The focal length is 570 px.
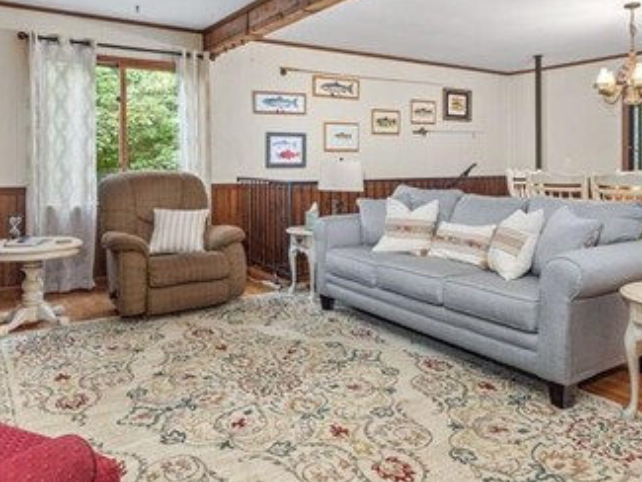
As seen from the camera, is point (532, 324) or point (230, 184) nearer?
point (532, 324)

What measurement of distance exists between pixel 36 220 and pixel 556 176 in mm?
4210

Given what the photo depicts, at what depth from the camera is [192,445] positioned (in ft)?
7.81

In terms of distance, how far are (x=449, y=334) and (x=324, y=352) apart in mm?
732

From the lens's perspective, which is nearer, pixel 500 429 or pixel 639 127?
pixel 500 429

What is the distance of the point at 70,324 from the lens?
159 inches

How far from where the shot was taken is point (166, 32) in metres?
5.49

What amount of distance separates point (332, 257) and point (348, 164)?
0.90 meters

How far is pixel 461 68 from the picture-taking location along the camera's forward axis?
24.9 ft

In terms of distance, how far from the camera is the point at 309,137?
6.46 metres

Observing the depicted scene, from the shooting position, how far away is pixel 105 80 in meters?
5.29

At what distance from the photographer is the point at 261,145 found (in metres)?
6.13

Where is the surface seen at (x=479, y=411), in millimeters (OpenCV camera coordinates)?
(712, 754, 2616)

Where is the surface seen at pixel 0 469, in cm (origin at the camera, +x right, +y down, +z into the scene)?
(-58, 41, 111)

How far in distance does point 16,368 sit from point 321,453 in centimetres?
191

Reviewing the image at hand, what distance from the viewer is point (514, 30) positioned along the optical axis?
5.55m

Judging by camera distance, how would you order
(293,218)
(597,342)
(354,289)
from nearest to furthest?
1. (597,342)
2. (354,289)
3. (293,218)

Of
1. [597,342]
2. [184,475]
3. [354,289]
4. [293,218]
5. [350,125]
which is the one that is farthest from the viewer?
[350,125]

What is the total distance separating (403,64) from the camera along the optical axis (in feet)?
23.3

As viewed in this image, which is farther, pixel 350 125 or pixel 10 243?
pixel 350 125

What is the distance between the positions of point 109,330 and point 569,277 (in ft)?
9.39

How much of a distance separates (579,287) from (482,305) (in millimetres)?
521

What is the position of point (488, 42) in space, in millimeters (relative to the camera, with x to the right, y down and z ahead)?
(1870, -2213, 6115)
